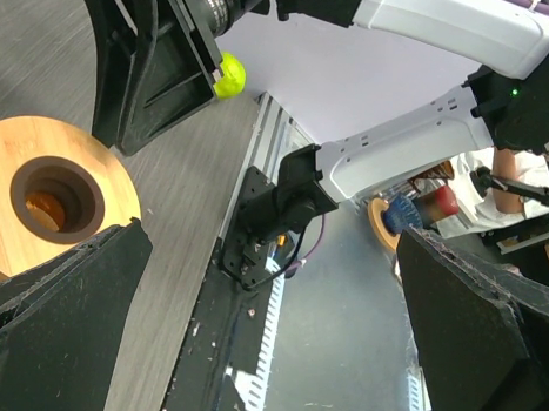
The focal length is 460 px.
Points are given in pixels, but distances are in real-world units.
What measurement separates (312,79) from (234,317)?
47.3 centimetres

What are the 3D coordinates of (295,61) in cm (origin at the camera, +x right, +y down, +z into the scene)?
(3.8, -25.9, 81.6)

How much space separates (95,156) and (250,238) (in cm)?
33.1

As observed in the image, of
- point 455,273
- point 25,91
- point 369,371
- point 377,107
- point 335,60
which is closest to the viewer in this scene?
point 455,273

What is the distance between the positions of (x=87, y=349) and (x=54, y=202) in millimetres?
227

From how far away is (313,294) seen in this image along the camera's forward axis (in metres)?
0.715

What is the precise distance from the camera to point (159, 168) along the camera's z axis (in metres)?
0.573

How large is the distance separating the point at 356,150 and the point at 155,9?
308mm

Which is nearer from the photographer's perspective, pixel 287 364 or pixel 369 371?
pixel 287 364

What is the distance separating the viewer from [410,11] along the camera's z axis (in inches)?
14.75

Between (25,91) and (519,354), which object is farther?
(25,91)

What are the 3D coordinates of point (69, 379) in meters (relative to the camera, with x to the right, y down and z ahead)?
(-0.044, 0.038, 0.102)

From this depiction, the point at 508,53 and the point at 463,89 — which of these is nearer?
the point at 508,53

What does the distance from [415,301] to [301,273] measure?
586 mm

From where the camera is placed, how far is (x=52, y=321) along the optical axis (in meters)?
0.093

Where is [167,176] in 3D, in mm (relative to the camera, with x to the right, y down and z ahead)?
(-134, -37, 578)

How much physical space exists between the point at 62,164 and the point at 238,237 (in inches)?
13.19

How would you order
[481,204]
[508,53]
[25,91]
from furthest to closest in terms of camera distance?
[481,204] → [25,91] → [508,53]

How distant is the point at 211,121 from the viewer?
0.696 m

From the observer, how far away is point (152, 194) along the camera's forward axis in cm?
54.7

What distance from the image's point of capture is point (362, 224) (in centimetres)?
94.7

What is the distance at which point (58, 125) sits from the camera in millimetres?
314

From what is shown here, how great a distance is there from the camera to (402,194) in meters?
1.008
